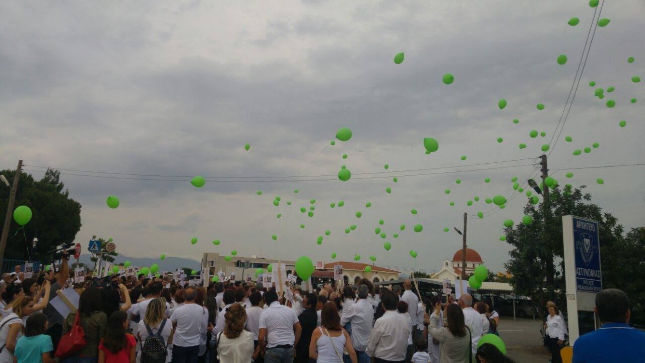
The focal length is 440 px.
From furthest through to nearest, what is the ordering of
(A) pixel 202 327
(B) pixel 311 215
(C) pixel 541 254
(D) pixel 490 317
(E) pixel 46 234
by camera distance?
1. (E) pixel 46 234
2. (B) pixel 311 215
3. (C) pixel 541 254
4. (D) pixel 490 317
5. (A) pixel 202 327

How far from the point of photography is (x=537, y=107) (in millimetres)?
12508

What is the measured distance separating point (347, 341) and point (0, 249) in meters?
20.2

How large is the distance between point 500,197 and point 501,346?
10.4 m

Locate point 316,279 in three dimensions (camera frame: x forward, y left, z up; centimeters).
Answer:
(4312, 57, -967)

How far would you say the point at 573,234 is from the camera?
7.55m

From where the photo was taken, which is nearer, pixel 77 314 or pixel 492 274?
pixel 77 314

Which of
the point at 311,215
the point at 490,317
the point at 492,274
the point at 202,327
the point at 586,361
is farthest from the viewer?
the point at 492,274

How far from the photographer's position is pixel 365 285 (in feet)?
24.2

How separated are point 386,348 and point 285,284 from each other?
14.0 feet

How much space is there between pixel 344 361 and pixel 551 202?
38.4ft

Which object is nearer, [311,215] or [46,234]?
[311,215]

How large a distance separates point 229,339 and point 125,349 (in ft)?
3.67

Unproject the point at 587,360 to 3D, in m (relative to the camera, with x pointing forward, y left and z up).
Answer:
(3.02, -1.83, -1.23)

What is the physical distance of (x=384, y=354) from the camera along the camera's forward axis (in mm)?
5730

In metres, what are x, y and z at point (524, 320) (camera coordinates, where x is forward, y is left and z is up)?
(32.34, -14.94, -10.31)

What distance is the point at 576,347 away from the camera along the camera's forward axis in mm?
3098

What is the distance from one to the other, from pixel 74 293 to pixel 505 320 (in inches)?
1263

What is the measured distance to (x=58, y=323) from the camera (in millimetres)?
5617

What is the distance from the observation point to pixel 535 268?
14.4m

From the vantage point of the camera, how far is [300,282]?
25.7 m

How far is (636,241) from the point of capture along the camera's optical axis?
13578 mm

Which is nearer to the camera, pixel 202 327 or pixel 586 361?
pixel 586 361
